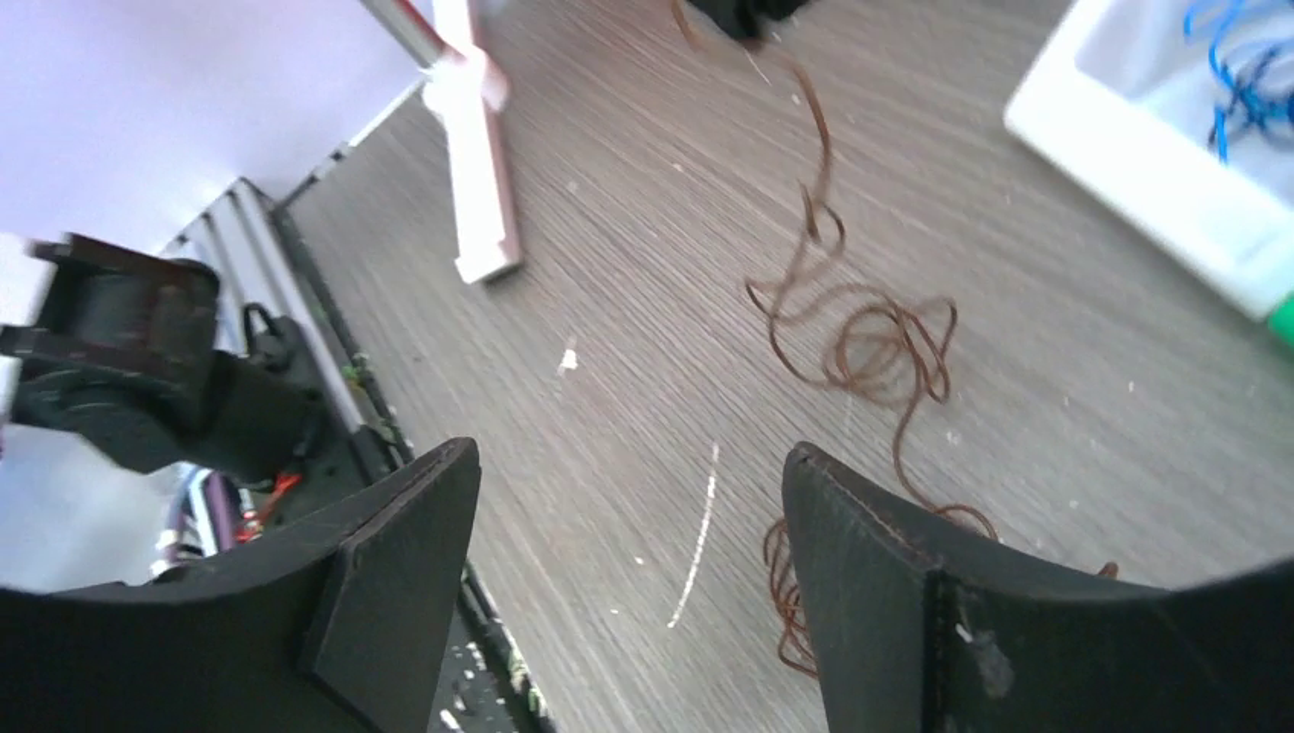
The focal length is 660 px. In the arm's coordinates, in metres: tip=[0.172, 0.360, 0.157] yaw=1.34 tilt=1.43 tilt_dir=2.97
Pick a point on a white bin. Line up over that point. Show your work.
White bin: at (1116, 113)
Where the gripper would land: (766, 587)
Offset right in the picture ~ 0.157 m
Offset up in the picture ~ 0.141 m
Picture right, in the arm's axes = (cos(yaw), sin(yaw)) = (cos(1.34), sin(1.34)) = (0.229, 0.973)
Picture up, in the arm's axes = (-sin(yaw), cos(yaw)) = (-0.973, 0.229)
Move = offset right * picture right + offset up * picture up = 0.157 * (0.229, 0.973) + 0.141 * (-0.973, 0.229) = (-0.101, 0.185) m
Goal = tip + move = (0.172, 0.360) + (-0.101, 0.185) = (0.071, 0.545) m
Length of the move = sqrt((-0.101)**2 + 0.185**2) = 0.211 m
Lined up before moving (within 0.02 m)? 0.211 >= 0.02, so no
